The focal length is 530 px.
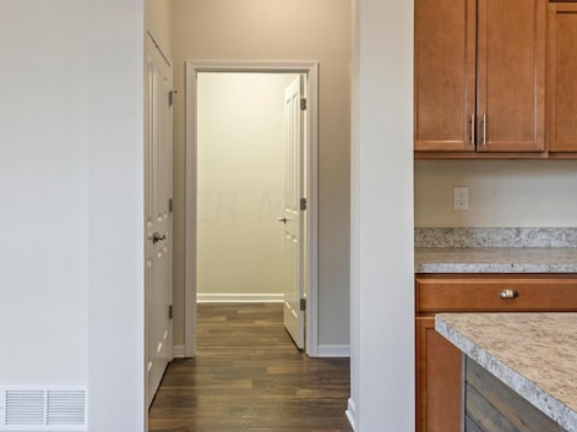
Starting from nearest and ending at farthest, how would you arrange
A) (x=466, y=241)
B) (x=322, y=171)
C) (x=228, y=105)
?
(x=466, y=241)
(x=322, y=171)
(x=228, y=105)

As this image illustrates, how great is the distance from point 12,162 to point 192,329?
6.44 feet

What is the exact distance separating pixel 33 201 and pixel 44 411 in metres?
0.88

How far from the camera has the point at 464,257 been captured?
2366mm

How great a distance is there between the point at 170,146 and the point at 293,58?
1066mm

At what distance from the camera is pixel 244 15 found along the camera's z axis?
3.71 m

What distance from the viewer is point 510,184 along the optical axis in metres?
2.81

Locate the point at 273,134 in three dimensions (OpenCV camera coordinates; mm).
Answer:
(-159, -869, 5609)

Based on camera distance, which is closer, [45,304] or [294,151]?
[45,304]

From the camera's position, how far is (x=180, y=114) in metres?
3.69

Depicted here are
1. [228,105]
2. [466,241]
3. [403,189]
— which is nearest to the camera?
[403,189]

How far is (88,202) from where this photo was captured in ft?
6.63

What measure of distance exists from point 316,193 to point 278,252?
6.53 ft

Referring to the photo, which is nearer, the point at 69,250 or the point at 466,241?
the point at 69,250

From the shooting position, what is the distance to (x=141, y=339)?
2.06 metres

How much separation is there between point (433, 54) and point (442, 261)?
2.96ft

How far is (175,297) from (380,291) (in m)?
1.96

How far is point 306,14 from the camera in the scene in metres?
3.74

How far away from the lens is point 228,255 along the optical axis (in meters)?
5.63

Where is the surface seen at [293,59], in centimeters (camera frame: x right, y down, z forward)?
(3, -111, 374)

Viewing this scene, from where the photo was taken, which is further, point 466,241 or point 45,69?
point 466,241

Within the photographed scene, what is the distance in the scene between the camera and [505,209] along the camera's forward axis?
281cm

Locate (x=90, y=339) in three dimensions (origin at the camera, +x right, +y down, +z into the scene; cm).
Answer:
(-77, 48, 204)
